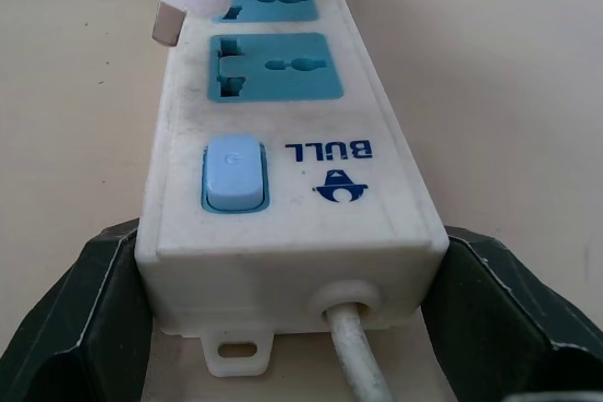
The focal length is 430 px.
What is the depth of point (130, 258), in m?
0.075
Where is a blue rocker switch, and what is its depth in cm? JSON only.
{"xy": [233, 173], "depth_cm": 8.0}
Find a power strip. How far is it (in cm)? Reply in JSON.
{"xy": [289, 209], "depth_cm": 7.8}
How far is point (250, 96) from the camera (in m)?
0.100
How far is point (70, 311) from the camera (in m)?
0.062
